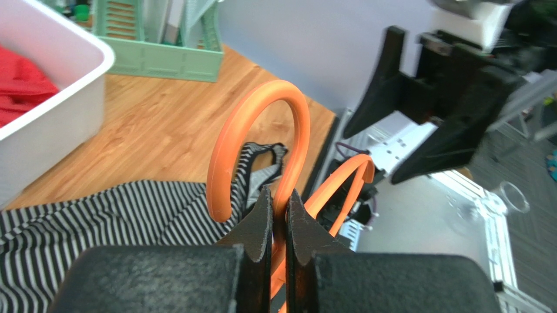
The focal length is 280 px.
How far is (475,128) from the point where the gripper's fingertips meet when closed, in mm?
194

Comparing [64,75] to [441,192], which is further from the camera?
[441,192]

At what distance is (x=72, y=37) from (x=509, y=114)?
34.58 inches

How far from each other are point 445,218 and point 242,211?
573 millimetres

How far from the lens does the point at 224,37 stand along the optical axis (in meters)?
0.795

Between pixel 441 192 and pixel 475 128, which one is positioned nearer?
pixel 475 128

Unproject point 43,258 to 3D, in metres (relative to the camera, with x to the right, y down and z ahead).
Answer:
(-0.321, 0.134, 0.375)

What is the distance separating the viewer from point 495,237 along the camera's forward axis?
78.4cm

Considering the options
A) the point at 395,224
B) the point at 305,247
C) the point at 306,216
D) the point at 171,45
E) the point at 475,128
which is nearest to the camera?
the point at 305,247

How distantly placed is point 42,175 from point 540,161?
4077 millimetres

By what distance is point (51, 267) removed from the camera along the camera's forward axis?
0.375 meters

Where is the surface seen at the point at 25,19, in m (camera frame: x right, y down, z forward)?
(-0.390, -0.213, 0.426)

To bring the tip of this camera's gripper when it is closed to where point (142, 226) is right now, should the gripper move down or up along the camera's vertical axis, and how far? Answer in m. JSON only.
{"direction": "down", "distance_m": 0.089}

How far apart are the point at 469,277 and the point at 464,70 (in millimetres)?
258

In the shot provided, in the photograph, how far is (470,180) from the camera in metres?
0.928

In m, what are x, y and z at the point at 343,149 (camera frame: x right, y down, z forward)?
(0.160, -0.025, 0.742)

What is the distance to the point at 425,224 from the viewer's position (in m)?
0.712

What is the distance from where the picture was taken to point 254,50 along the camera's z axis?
78.9cm

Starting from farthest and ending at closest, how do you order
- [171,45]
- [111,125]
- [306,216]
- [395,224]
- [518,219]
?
[518,219], [395,224], [171,45], [111,125], [306,216]

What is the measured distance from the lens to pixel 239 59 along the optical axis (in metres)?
0.774

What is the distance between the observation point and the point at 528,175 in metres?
2.751

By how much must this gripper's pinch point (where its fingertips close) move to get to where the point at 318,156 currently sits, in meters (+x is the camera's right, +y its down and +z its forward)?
(0.089, -0.026, 0.550)

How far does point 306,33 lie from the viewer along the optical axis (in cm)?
70.8

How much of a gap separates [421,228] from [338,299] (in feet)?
2.524

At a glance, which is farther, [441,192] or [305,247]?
[441,192]

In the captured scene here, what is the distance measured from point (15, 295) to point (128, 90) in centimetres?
39.5

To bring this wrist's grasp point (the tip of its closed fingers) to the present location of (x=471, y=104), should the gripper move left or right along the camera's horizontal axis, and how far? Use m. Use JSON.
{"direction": "right", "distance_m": 0.150}
